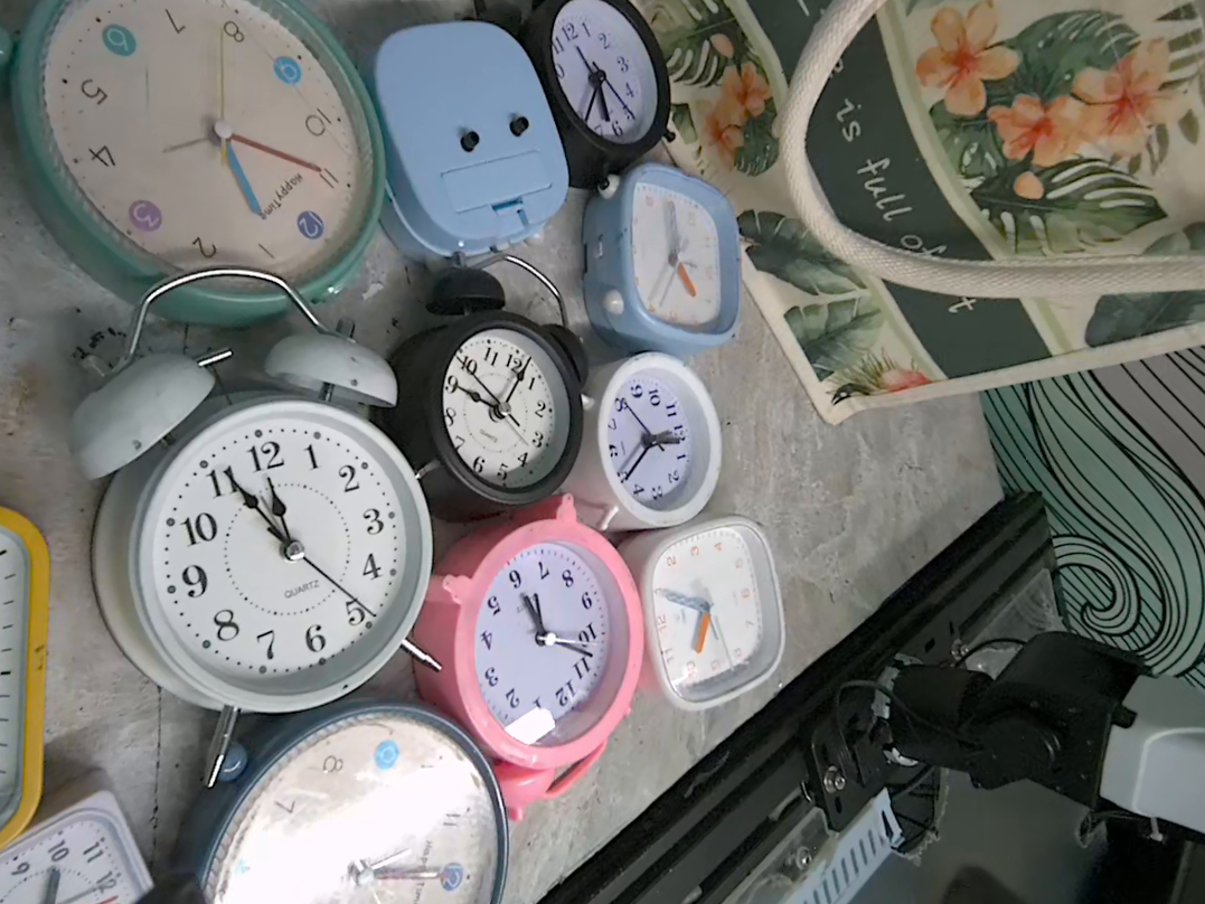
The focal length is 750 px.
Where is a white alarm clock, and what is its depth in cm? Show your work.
Pixel: (645, 471)
Endpoints: (631, 531), (667, 354)
Apparent size = √((667 - 631)² + (531 - 354)²) = 181 px
True size ≈ 8.9 cm
Depth = focal length · true size / apparent size = 750 · 8.9 / 181 = 36.9 cm
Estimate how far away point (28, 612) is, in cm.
22.7
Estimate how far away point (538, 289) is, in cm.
39.8
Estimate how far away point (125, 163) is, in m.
0.262
